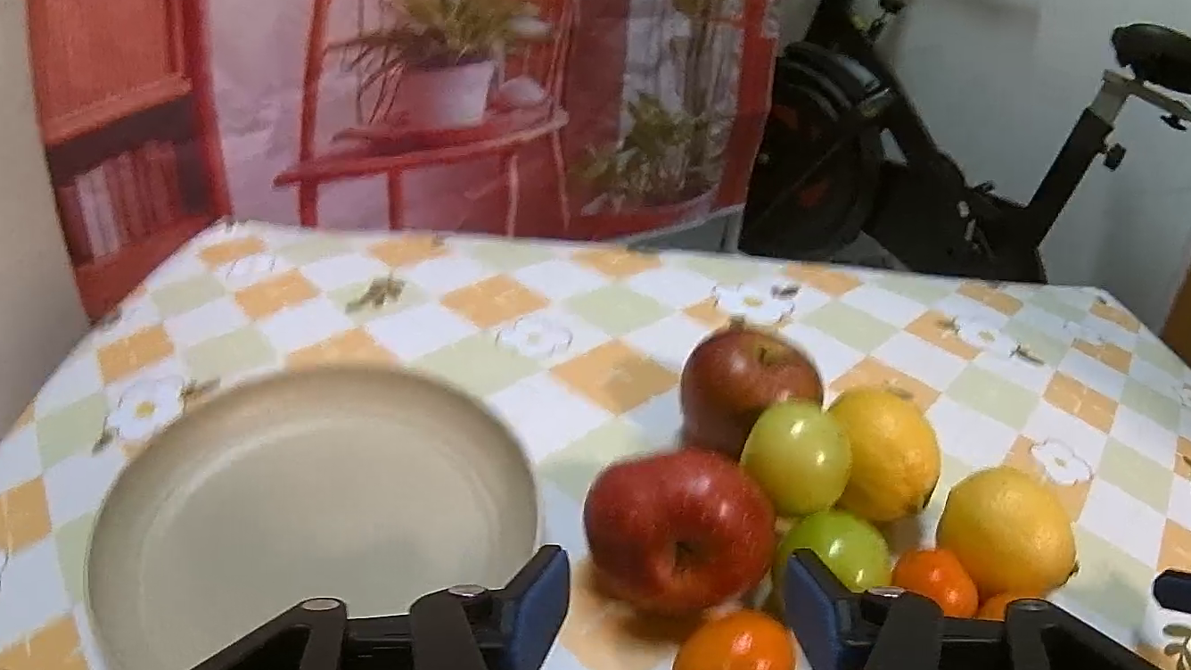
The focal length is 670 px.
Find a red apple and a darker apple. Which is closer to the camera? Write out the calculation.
Red apple: at (679, 529), depth ≈ 19.9 cm
Darker apple: at (750, 383), depth ≈ 26.1 cm
Compare the depths: 19.9 < 26.1
Closer: red apple
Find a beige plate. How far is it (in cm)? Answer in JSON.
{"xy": [314, 514], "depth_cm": 22.7}
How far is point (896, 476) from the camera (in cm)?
24.1
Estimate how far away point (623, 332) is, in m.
0.366
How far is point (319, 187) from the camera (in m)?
0.659
